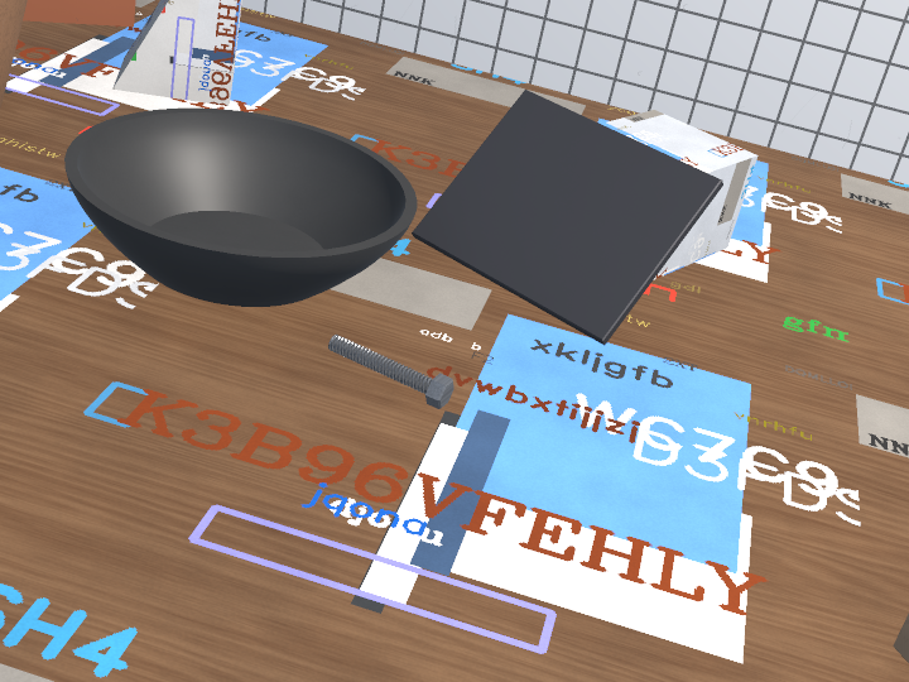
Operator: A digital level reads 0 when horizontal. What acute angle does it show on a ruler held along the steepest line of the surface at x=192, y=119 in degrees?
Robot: 71 deg.
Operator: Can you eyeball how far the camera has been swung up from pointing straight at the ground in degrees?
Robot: 61 deg.
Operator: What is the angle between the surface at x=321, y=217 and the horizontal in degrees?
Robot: 45 deg.
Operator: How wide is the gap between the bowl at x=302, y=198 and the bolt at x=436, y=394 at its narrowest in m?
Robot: 0.019m.
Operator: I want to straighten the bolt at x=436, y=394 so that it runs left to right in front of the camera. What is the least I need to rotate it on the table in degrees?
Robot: 29 deg.
